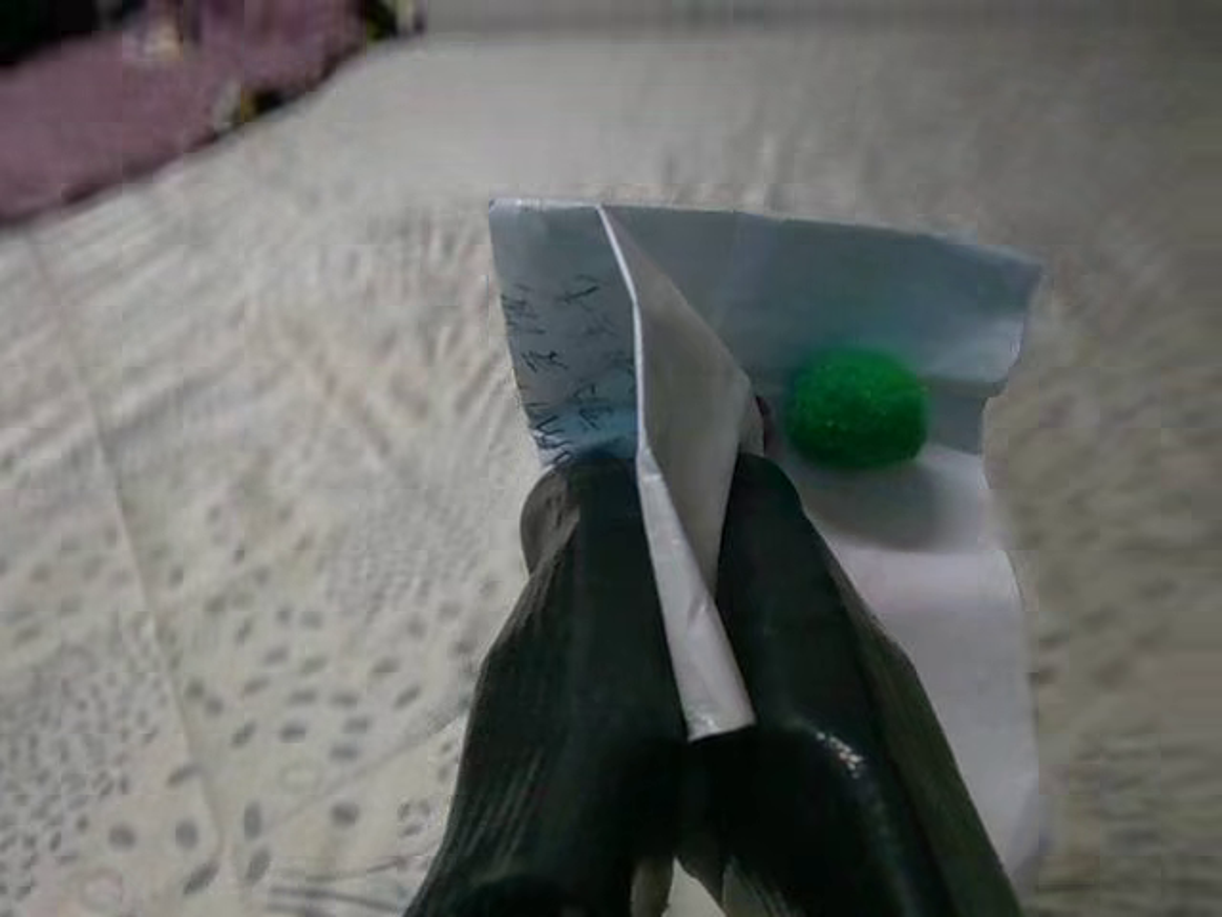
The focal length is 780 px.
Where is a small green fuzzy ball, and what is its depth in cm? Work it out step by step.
Location: (854, 411)
Edge pixels: (787, 409), (927, 409)
Size in the image = 927 − 787 = 140 px
True size ≈ 2.0 cm
Distance from the camera = focal length × true size / size in the image = 780 × 2.0 / 140 = 11.1 cm
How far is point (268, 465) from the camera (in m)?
0.31
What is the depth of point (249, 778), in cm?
20.1
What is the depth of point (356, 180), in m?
0.60
